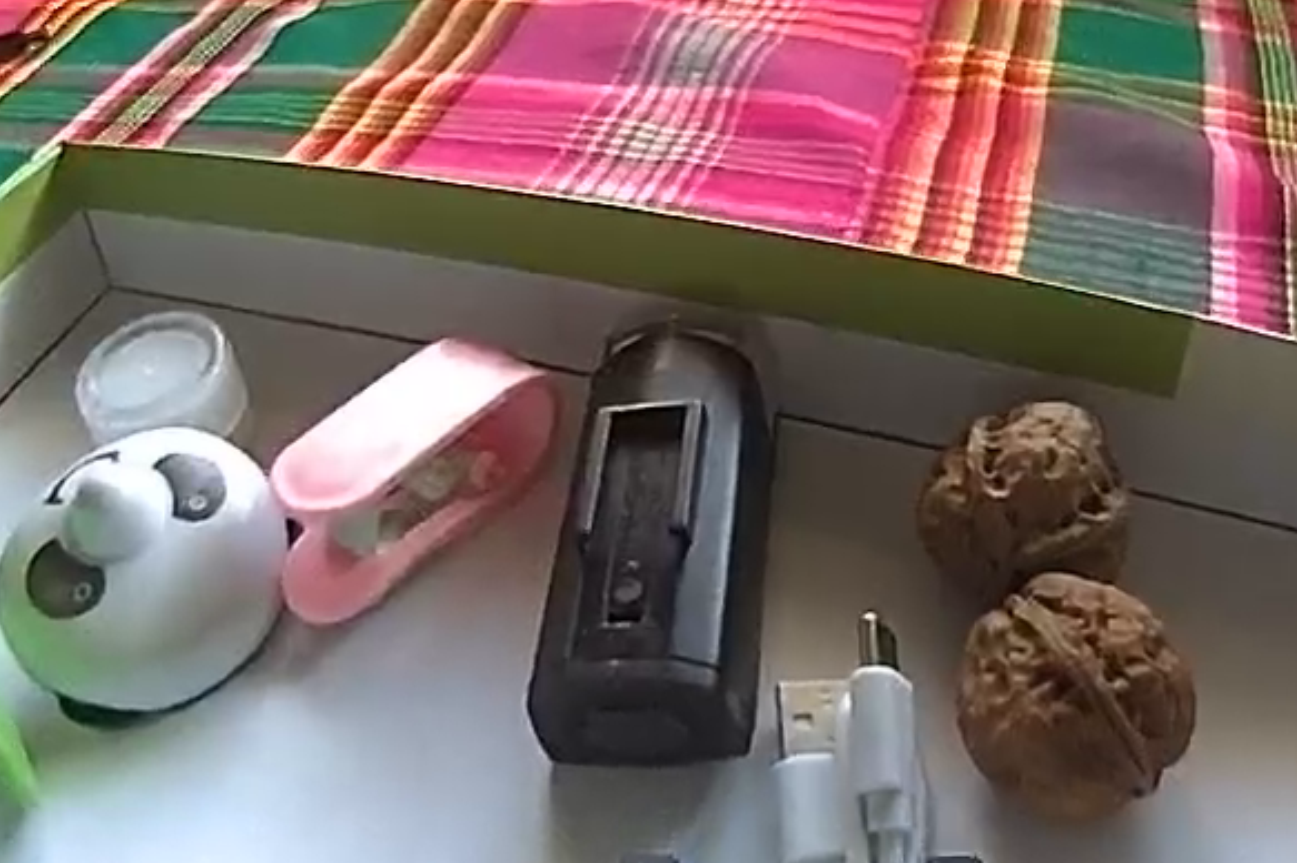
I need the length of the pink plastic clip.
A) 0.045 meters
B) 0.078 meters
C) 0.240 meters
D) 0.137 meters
A

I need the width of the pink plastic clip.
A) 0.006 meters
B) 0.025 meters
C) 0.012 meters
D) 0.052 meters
B

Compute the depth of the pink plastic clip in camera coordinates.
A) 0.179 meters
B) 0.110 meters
A

